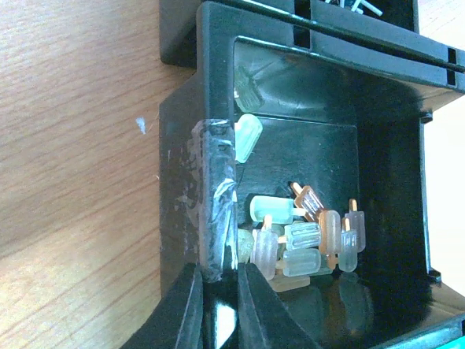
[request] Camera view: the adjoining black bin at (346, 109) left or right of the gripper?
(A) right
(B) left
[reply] (A)
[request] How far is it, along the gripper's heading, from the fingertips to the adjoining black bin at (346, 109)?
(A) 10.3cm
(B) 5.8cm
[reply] (A)
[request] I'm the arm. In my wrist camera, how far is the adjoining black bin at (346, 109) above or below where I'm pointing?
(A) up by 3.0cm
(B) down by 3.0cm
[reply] (A)
